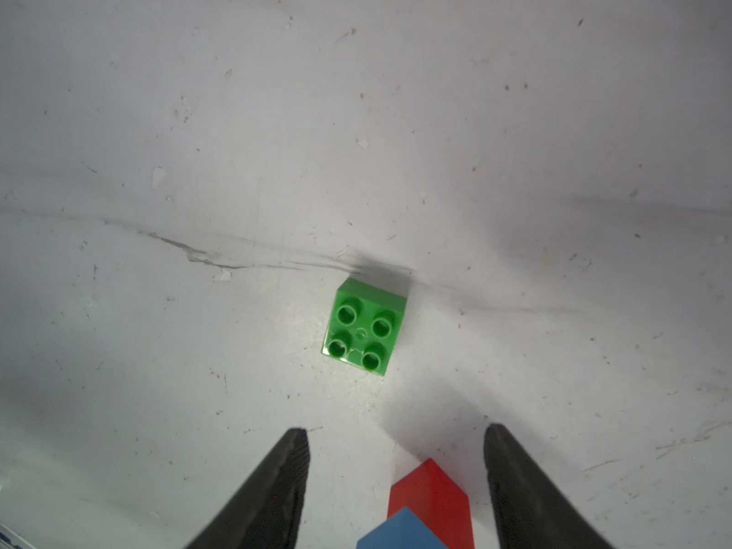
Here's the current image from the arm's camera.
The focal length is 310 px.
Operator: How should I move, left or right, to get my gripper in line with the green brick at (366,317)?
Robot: Easy: left.
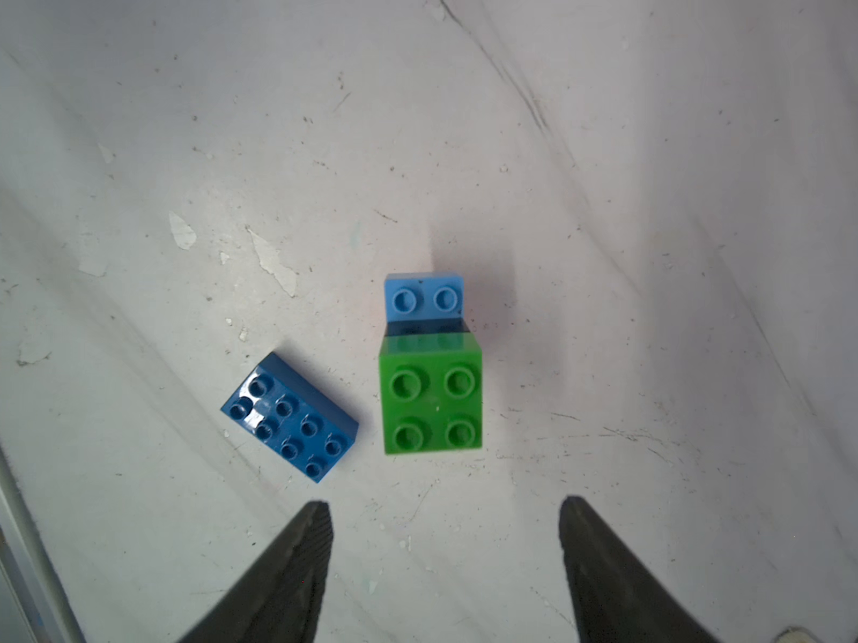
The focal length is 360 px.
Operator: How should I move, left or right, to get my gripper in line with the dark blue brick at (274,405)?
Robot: Easy: left.
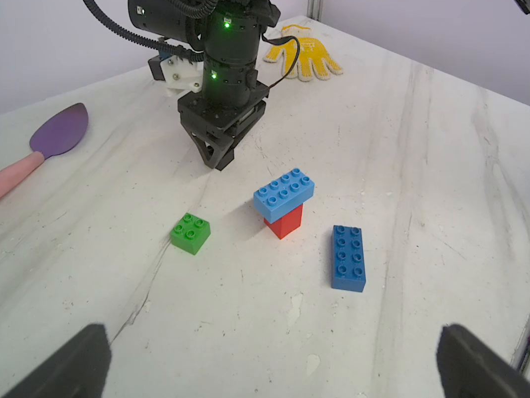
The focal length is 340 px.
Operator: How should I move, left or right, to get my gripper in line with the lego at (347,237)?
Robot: Easy: right.
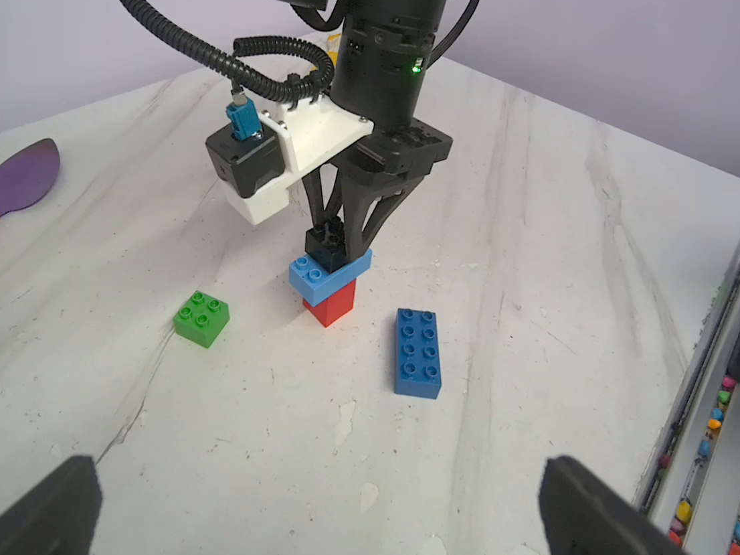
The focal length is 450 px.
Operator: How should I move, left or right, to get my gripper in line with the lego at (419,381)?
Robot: Easy: right.
